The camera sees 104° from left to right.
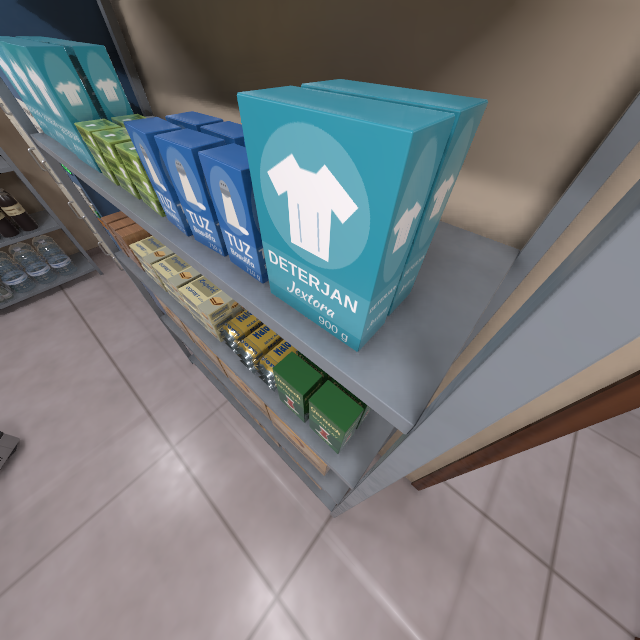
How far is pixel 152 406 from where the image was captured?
1688mm

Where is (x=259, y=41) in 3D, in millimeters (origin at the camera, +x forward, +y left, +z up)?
(556, 136, 625)

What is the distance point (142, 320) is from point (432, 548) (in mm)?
2586

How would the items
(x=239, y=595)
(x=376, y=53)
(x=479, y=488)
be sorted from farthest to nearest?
(x=479, y=488) > (x=239, y=595) > (x=376, y=53)

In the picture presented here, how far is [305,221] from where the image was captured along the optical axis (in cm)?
22.0

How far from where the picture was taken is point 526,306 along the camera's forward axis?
0.12 meters

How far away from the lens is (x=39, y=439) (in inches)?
60.60

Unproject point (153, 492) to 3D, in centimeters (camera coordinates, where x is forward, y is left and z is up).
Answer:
(137.9, 92.6, -95.9)

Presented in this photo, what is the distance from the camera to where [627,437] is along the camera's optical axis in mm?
1629

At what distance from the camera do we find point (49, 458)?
1.47 m

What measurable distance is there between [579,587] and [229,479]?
5.928 feet

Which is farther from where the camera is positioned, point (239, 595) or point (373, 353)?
point (239, 595)

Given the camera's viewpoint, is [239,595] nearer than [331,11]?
No

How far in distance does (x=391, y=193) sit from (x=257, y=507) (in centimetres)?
166.5

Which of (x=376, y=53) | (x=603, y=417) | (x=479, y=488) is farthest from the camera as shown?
(x=479, y=488)

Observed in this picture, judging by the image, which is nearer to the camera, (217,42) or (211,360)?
(217,42)

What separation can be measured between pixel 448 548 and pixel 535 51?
181.2 centimetres

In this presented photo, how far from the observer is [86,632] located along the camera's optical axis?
1058mm

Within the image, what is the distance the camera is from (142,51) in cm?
84.8

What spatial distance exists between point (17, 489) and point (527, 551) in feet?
8.99

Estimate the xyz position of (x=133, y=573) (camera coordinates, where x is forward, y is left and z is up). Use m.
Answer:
(1.175, 0.883, -1.201)

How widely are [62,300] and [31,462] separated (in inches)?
58.95

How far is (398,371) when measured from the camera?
10.77 inches
